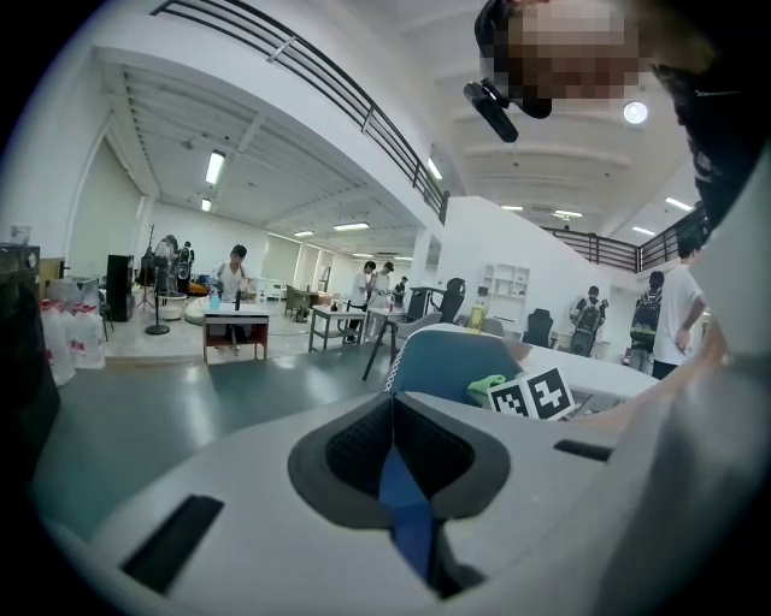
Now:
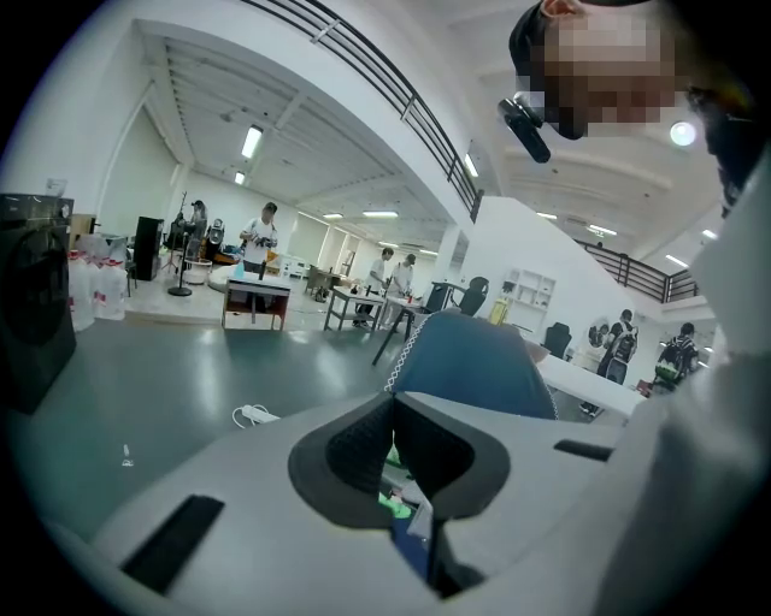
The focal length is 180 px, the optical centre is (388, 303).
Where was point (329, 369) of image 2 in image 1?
[320, 393]
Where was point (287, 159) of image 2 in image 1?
[252, 181]
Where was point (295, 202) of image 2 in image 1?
[265, 224]
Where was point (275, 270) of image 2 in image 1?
[251, 295]
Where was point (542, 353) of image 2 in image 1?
[526, 349]
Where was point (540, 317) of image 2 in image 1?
[519, 306]
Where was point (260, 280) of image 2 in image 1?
[237, 311]
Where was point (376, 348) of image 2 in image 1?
[364, 363]
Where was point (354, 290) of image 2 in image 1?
[334, 307]
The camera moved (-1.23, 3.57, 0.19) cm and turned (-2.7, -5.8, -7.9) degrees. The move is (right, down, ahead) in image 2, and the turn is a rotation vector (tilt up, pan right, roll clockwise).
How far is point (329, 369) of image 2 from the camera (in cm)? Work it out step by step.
Match in image 1: (320, 393)
Lens distortion: too large to triangulate
Depth: about 141.1 cm
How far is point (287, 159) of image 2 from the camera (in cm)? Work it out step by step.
Match in image 1: (252, 181)
Lens distortion: too large to triangulate
Depth: about 279.6 cm
